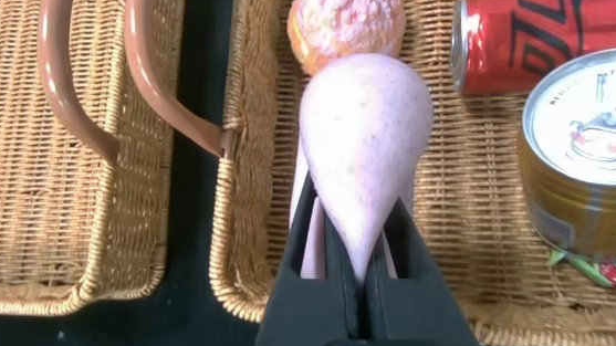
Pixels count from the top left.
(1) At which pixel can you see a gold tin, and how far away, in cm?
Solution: (596, 157), 12.7 cm
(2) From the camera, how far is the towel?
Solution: Not in frame.
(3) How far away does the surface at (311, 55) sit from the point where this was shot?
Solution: 22.5 cm.
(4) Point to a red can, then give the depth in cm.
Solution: (541, 34), 18.0 cm
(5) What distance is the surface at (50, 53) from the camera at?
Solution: 16.8 cm.
